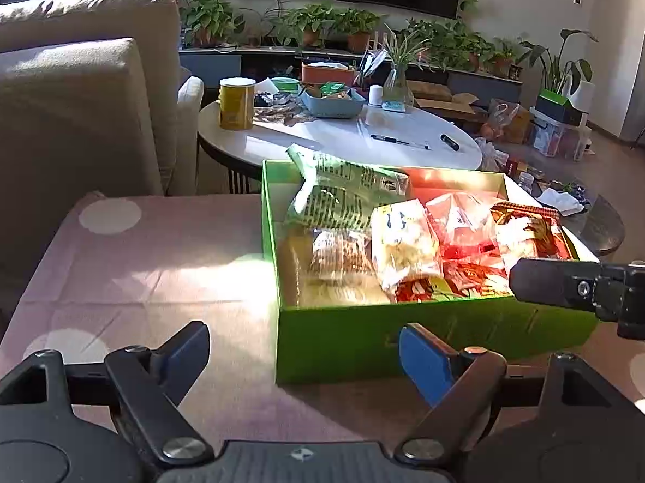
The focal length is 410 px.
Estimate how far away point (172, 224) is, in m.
0.400
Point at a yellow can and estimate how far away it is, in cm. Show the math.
Location: (237, 103)
Edge pixels: (217, 103), (253, 105)
Size in pixels = √((253 - 217)² + (105 - 103)²) = 36 px
Real size ≈ 8.7 cm
Depth = focal length · real size / size in pixels = 410 · 8.7 / 36 = 99.1 cm
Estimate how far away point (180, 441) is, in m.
0.063
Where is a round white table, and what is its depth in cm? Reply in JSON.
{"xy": [334, 136], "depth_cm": 96.8}
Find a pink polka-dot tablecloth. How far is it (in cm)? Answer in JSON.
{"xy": [149, 273], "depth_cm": 33.4}
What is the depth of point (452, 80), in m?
2.437
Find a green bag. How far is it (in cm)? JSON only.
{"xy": [340, 191], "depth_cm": 34.8}
